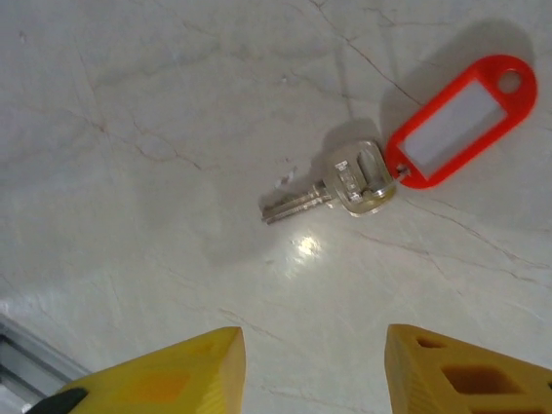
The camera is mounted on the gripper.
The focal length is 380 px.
- To place the red plastic tag at the key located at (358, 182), which direction across the image would it travel, left or right?
= left
- Vertical direction only, in the image: which way is the key from the red plastic tag, up or down?
= down
- After a forward step of 0.12 meters, would the gripper's fingertips sit beyond the key? Answer yes or no.
= Yes
- Will the fingertips go beyond the red plastic tag if the gripper is pushed forward 0.1 meters? Answer yes or no.
= Yes
